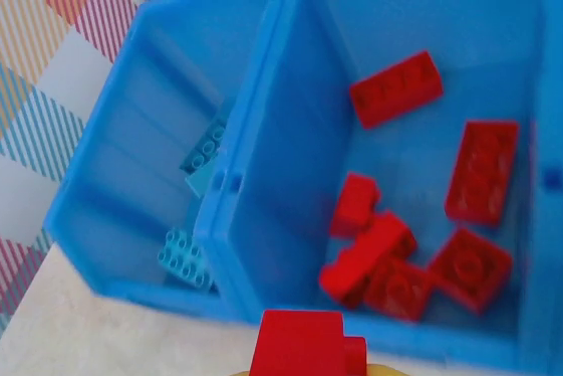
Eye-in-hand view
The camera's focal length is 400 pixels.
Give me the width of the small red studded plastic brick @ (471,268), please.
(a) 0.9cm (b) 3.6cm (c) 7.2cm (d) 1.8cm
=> b
